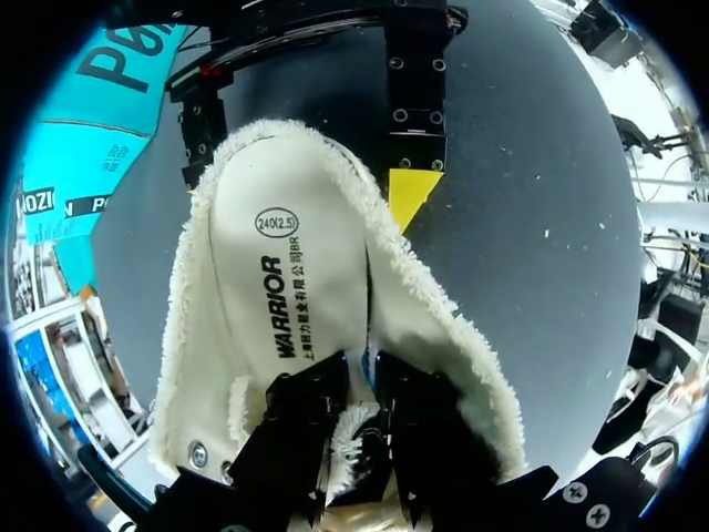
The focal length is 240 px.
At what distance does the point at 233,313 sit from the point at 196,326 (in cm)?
2.0

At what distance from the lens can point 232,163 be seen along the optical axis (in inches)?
2.97

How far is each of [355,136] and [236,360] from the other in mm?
121

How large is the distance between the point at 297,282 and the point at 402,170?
0.059 m

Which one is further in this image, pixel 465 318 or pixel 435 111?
pixel 465 318

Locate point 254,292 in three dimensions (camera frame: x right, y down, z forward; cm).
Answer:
(-4.4, 0.8, 9.1)

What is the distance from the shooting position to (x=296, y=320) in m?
0.097

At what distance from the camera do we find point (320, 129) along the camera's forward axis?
0.102 metres

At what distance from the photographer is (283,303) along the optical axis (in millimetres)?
94

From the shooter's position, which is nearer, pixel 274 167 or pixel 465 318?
pixel 274 167

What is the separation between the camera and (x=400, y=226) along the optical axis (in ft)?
0.301

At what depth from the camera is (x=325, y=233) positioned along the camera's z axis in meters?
0.086

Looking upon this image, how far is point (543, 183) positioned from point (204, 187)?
16.2cm

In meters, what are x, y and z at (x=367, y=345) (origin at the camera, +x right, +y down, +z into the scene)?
(0.004, 0.033, 0.103)

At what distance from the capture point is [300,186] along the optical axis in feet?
0.264

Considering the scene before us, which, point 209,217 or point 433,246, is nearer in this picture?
point 209,217

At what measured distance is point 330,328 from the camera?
9.9 cm

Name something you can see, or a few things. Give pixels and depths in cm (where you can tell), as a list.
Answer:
- tongue (352, 438)
- insole (289, 267): 9.0 cm
